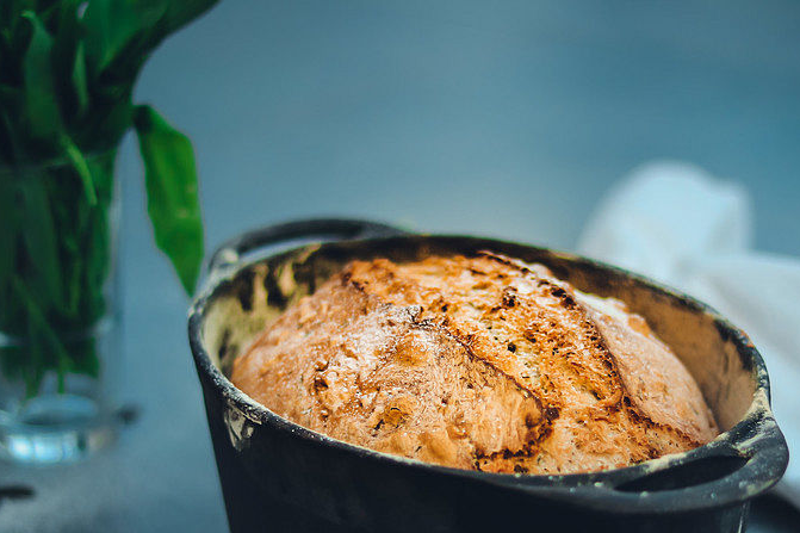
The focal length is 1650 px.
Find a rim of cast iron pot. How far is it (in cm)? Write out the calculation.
Pixel: (570, 482)
Opposite edges: (188, 339), (785, 458)
Size in the image = sqrt((785 - 188)^2 + (458 - 339)^2) = 609 px
Real size ≈ 22.9 cm
Distance = focal length * real size / size in the image = 1650 * 22.9 / 609 = 62.0 cm
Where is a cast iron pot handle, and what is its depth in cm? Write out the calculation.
Pixel: (695, 476)
Opposite edges: (554, 500), (786, 452)
Size in the image = sqrt((786 - 554)^2 + (500 - 452)^2) = 237 px
Real size ≈ 8.9 cm
Distance = focal length * real size / size in the image = 1650 * 8.9 / 237 = 62.0 cm
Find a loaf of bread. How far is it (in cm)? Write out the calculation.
Pixel: (475, 370)
Opposite edges: (256, 341), (704, 398)
Size in the image = sqrt((704 - 256)^2 + (398 - 341)^2) = 452 px
Real size ≈ 19.1 cm
Distance = focal length * real size / size in the image = 1650 * 19.1 / 452 = 69.7 cm
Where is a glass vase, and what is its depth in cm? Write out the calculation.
Pixel: (44, 299)
Opposite edges: (30, 166), (59, 462)
Size in the image = sqrt((59 - 30)^2 + (462 - 166)^2) = 297 px
Real size ≈ 15.8 cm
Distance = focal length * real size / size in the image = 1650 * 15.8 / 297 = 87.8 cm
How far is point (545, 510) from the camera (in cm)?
61.4
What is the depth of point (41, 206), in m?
0.83
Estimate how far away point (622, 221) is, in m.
1.08
